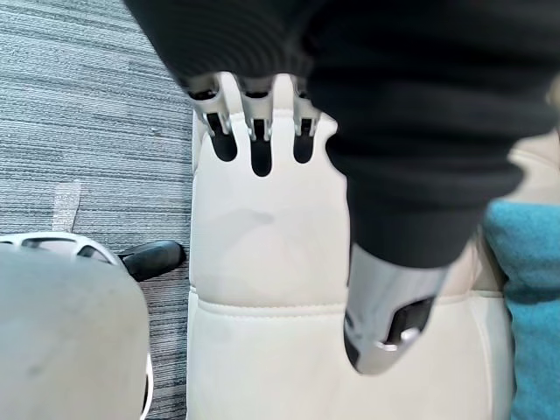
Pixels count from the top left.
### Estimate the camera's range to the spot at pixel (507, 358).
~31.4 centimetres

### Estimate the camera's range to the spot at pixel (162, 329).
~56.7 centimetres

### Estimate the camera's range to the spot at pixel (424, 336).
~26.9 centimetres

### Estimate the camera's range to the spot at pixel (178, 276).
~60.0 centimetres

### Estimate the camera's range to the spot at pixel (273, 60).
~6.5 centimetres

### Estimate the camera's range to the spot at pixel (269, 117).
~15.2 centimetres

